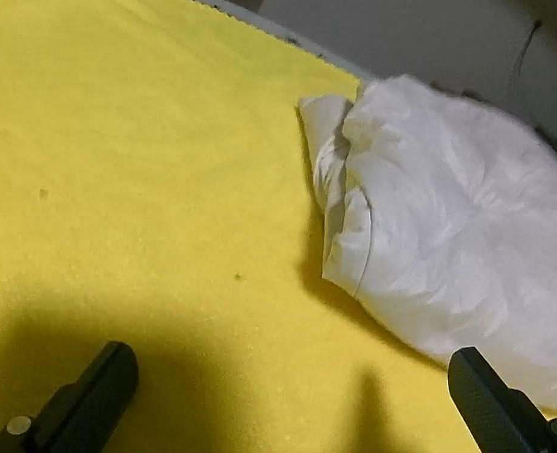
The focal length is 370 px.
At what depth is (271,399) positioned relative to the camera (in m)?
0.121

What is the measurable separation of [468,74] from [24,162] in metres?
1.818

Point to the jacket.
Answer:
[470, 246]

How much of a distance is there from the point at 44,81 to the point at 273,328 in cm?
18.9

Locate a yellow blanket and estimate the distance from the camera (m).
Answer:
(91, 197), 0.141 m

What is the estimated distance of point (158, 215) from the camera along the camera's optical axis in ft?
0.498

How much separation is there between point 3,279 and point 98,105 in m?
0.118

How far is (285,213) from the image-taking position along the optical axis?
0.189 meters

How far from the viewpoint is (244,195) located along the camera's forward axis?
7.26 inches

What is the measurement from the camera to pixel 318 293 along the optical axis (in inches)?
6.45

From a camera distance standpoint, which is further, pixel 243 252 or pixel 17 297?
pixel 243 252

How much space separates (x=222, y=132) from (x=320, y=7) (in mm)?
1586

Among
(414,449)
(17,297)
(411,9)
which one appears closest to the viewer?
(17,297)

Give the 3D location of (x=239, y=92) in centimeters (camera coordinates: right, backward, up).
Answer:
(-2.9, -25.9, 9.8)

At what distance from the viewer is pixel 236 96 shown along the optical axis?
25.2cm

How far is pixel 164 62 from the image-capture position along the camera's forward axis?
0.245 metres

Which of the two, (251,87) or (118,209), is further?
(251,87)

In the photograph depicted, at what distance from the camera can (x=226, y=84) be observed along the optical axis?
26.0cm

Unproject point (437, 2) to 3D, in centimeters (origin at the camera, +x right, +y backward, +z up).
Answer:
(69.0, -131.6, 100.3)
